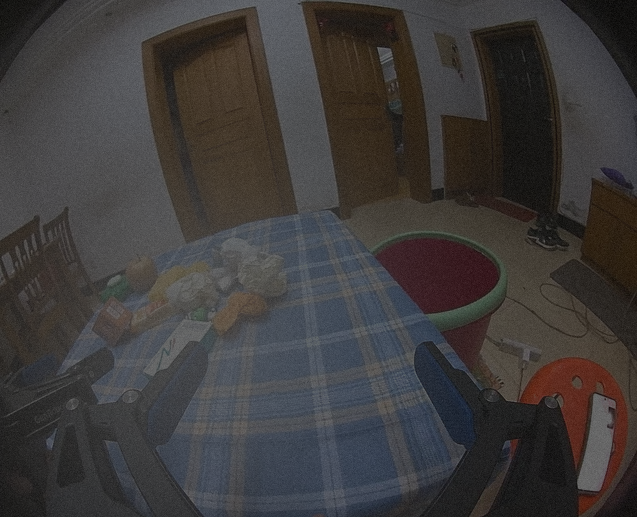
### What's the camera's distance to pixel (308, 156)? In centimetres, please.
177.7 centimeters

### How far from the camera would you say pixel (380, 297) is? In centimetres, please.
27.3 centimeters

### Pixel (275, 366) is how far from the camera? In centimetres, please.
21.3 centimeters

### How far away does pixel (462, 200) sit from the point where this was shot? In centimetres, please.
204.0 centimeters

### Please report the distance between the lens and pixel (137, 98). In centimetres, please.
117.4 centimeters

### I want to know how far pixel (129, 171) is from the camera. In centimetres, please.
145.4 centimeters

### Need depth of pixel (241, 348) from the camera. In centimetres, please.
23.8 centimeters

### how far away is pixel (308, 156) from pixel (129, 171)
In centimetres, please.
148.4 centimeters

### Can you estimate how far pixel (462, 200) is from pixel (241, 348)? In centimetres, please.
250.3 centimeters

